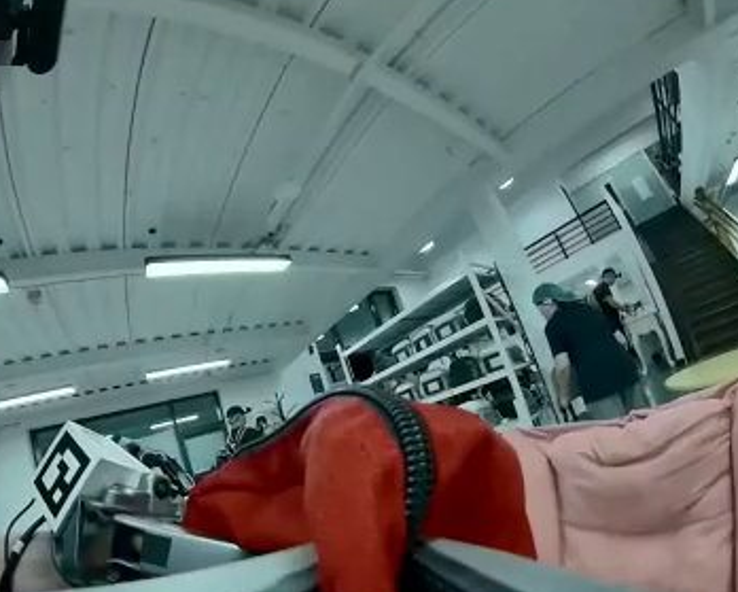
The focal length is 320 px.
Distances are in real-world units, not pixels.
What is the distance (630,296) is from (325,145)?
427.5 cm

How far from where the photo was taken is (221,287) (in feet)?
11.81

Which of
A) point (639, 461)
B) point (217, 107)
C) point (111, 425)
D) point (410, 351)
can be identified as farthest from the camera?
point (111, 425)

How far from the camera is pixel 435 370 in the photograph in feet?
10.11

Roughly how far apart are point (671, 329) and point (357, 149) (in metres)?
4.01

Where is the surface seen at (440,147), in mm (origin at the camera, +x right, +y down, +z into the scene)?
(596, -1304, 2769)

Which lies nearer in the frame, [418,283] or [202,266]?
[202,266]

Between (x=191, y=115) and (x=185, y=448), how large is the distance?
496.7 cm

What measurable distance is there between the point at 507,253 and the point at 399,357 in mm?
1508

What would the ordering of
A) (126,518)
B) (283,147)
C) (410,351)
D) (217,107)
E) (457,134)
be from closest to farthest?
(126,518) → (217,107) → (283,147) → (457,134) → (410,351)

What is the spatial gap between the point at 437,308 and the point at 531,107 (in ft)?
6.47

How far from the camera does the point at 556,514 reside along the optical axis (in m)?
0.51

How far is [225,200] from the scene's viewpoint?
2500mm

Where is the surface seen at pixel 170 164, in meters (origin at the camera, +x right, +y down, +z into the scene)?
(-1.298, -0.928, 1.995)

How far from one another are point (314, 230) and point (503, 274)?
187.2cm

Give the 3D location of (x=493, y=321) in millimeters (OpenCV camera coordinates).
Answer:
(946, 169, 2371)

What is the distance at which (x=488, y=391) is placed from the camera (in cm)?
254.6

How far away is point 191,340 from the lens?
14.177 ft

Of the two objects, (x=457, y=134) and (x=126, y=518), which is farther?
(x=457, y=134)

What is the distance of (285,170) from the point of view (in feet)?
8.10

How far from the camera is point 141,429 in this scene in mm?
4370

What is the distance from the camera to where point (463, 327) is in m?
2.73
